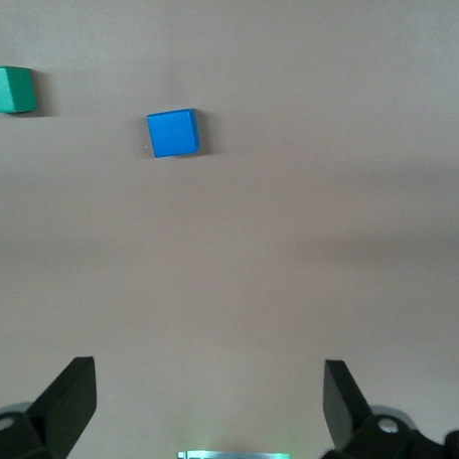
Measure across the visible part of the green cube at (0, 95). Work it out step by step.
Physical size ≈ 5.1 cm
Endpoints: (0, 65), (0, 113)
Size in the image = 113 - 65 = 48 px
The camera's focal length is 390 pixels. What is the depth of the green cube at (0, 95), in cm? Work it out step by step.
Depth = focal length * physical size / size in the image = 390 * 5.1 / 48 = 41.4 cm
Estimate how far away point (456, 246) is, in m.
0.533
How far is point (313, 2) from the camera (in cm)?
44.4
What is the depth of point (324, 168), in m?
0.504
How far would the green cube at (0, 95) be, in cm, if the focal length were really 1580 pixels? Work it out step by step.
Depth = focal length * physical size / size in the image = 1580 * 5.1 / 48 = 167.9 cm
